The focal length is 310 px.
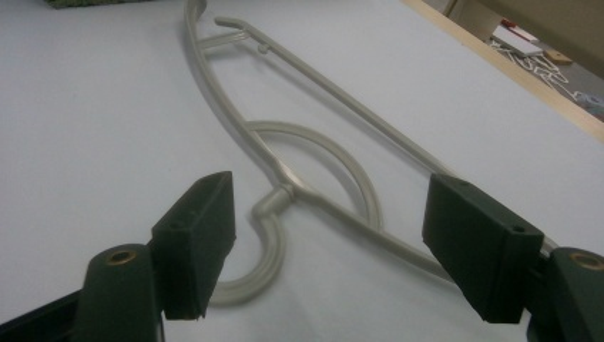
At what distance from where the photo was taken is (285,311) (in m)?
0.161

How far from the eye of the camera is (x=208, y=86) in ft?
0.841

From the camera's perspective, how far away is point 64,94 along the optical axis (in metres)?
0.223

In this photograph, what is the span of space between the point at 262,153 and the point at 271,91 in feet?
0.234

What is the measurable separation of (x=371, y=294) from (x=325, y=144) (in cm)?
11.2

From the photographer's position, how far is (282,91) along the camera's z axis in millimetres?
269

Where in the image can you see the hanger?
(356, 111)

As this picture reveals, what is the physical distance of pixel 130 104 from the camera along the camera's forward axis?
0.750 ft

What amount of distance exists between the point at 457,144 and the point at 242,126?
0.605ft

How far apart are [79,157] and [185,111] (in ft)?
0.248

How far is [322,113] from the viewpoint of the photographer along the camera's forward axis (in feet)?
0.860

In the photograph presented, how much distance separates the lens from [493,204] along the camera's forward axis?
78 millimetres

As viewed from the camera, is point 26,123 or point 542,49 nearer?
point 26,123

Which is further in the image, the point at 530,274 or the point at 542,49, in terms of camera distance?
the point at 542,49

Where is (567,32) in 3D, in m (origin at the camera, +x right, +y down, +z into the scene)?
(1.059, -0.553, 1.226)

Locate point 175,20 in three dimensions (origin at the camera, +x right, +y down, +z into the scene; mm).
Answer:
(-125, -150, 307)

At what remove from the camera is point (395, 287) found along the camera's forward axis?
0.588 feet

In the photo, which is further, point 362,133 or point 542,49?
point 542,49
